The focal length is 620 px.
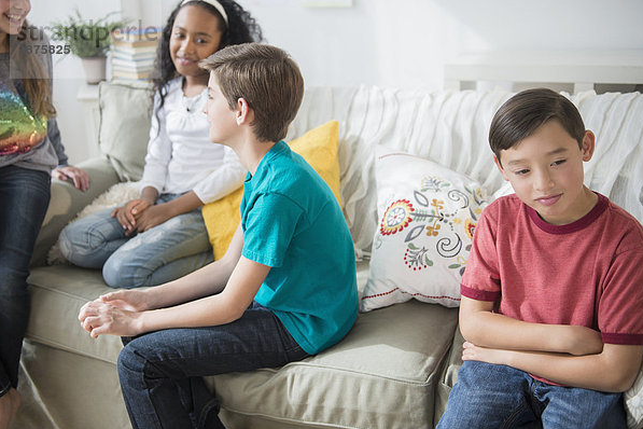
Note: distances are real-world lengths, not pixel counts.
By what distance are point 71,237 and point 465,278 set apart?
3.46ft

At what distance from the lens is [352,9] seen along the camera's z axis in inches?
95.6

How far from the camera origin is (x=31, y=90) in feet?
5.14

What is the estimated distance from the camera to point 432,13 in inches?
91.0

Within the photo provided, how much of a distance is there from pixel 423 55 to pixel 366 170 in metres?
0.89

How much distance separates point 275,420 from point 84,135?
1972 mm

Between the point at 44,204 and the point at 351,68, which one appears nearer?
the point at 44,204

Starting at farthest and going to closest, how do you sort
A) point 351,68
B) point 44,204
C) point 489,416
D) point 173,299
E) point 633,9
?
1. point 351,68
2. point 633,9
3. point 44,204
4. point 173,299
5. point 489,416

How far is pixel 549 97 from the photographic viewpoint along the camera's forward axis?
1050 millimetres

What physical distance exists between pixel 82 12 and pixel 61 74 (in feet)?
0.94

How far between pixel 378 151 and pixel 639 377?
871 mm

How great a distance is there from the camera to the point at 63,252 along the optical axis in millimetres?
1657

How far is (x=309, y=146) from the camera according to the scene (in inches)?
65.3

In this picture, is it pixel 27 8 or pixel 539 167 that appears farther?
pixel 27 8

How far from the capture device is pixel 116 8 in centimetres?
263

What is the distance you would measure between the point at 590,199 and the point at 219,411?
2.82ft

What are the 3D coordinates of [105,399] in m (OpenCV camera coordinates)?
(-0.53, 0.45, 1.51)

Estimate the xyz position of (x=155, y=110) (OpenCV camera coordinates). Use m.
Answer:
(-0.50, -0.32, 1.88)

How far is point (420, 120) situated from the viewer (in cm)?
169

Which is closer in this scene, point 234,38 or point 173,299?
point 173,299

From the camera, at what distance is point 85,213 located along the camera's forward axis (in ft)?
5.82

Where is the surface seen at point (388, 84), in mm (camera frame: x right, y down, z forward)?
(267, -519, 2470)

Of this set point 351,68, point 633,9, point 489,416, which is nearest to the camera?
point 489,416
